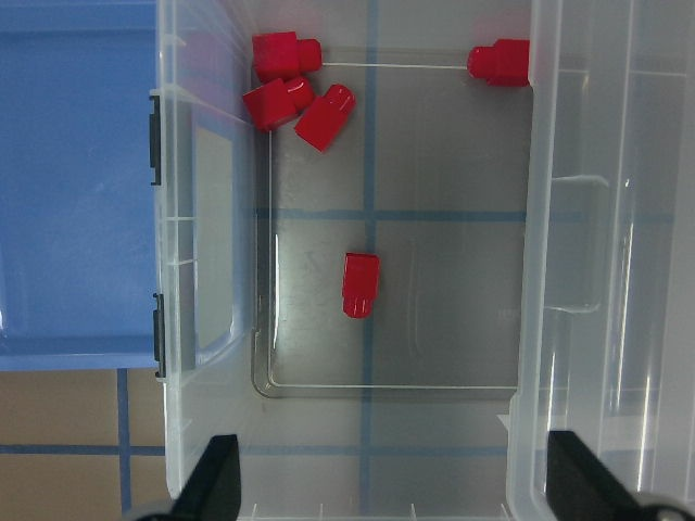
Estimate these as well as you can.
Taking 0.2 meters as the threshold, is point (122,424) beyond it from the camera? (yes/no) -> yes
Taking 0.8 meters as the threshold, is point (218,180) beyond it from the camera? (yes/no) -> no
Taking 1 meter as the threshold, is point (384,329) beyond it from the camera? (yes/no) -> no
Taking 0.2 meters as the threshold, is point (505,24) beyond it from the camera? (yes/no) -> yes
